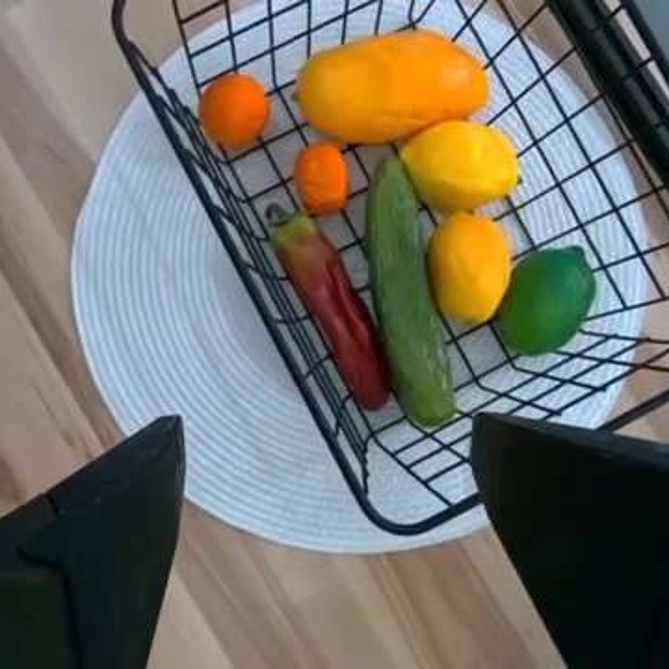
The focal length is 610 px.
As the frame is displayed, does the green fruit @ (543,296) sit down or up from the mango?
Down.
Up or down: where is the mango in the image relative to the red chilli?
Up.
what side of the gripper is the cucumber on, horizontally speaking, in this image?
Right.
